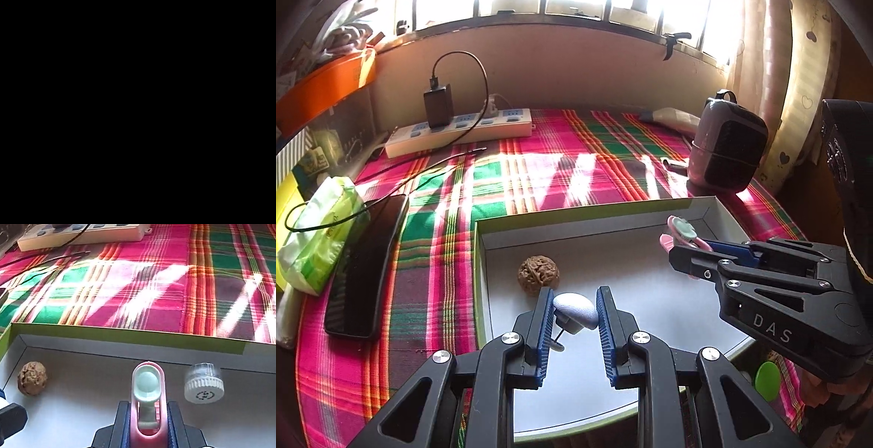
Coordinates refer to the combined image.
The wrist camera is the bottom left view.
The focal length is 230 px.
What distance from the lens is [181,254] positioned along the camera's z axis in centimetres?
29.7

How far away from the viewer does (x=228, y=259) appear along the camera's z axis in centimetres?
27.7

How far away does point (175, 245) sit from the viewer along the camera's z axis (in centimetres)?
31.6

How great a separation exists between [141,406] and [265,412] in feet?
0.32

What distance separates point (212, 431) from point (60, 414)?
11.4 cm

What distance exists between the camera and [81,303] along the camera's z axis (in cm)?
25.2

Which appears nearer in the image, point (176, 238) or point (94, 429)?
point (94, 429)

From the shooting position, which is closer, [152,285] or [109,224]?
[152,285]

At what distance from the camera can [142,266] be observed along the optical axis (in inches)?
11.25

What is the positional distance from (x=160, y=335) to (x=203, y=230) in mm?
268

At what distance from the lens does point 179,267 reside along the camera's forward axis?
0.900 feet

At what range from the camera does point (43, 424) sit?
16.3cm

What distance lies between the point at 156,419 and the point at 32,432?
0.11 metres

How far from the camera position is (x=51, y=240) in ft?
1.23

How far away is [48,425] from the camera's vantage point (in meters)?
0.16

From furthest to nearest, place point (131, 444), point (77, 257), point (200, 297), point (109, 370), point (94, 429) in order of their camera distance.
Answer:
point (77, 257) > point (200, 297) > point (109, 370) > point (94, 429) > point (131, 444)

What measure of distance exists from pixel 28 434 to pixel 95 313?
134 millimetres

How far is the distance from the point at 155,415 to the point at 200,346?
0.07 metres

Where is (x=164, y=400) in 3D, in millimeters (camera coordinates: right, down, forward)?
(13, 31, 111)

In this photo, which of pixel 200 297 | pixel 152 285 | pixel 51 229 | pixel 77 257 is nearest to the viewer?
pixel 200 297

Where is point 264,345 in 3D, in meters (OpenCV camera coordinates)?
(0.086, 0.005, 0.142)

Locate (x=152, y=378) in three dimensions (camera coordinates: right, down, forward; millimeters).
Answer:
(8, 21, 118)

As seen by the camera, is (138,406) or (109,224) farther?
(109,224)
